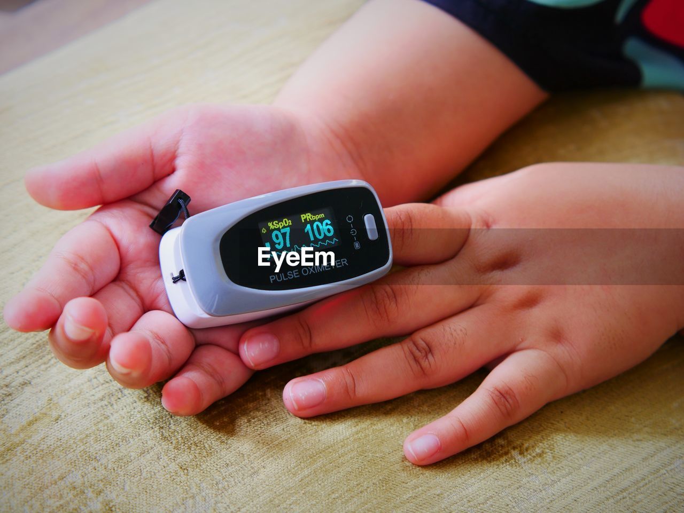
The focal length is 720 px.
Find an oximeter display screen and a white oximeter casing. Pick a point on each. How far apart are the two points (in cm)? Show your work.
Oximeter display screen: pixel (309, 234), depth ≈ 18.7 cm
White oximeter casing: pixel (276, 229), depth ≈ 18.5 cm
Difference in the image plane ≈ 0.8 cm
Depth difference = 18.7 - 18.5 = 0.2 cm
Total distance = sqrt(difference in the image plane^2 + depth difference^2) = sqrt(0.8^2 + 0.2^2) = 0.8 cm
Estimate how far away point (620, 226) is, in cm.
22.8
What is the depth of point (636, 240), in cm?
22.7
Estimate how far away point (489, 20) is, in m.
0.252
